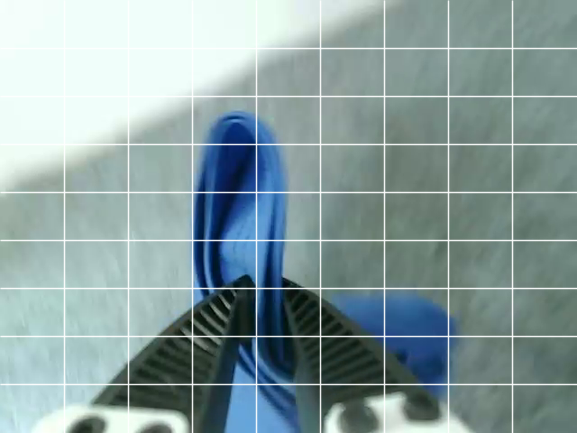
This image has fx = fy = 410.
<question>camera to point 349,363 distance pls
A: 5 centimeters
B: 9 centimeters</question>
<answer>B</answer>
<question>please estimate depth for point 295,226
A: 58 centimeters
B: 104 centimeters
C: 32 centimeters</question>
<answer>C</answer>
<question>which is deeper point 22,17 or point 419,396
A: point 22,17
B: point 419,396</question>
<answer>A</answer>
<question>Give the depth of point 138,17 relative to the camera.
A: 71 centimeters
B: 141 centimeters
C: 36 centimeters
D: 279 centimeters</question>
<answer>C</answer>
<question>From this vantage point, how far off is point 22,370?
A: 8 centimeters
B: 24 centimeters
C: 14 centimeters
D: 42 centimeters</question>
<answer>D</answer>
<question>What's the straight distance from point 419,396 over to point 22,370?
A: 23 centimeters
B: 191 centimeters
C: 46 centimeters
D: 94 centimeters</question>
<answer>C</answer>
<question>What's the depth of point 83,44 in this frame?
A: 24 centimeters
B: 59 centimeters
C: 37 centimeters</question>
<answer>C</answer>
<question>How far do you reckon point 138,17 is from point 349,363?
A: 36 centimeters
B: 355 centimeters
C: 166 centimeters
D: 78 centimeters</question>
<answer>A</answer>
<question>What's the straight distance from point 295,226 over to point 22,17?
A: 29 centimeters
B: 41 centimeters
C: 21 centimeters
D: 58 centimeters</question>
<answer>A</answer>
